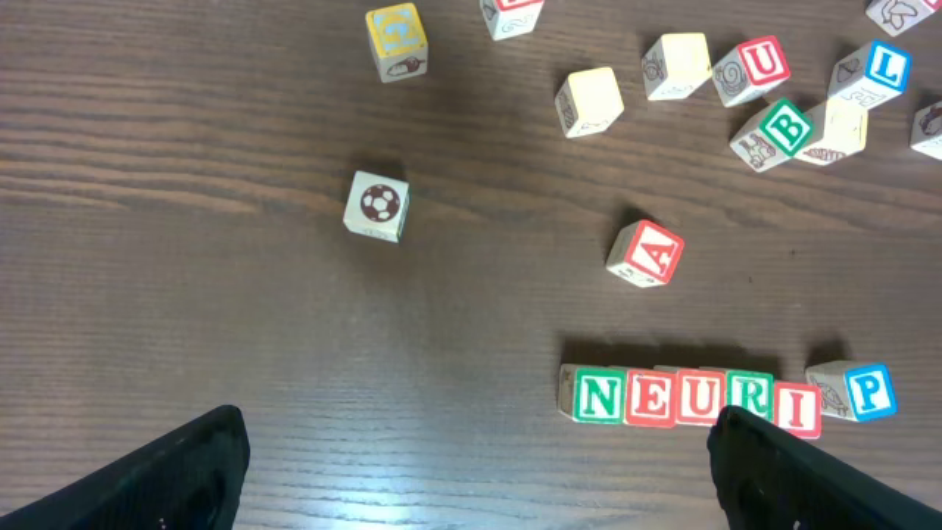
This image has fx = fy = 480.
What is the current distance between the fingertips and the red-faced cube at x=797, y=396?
266 mm.
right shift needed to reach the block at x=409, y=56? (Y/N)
N.
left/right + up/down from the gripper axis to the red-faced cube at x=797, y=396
Right: 189 mm, then down: 119 mm.
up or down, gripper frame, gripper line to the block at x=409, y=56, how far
Up: 59 mm.
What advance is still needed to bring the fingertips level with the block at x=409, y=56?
237 mm.
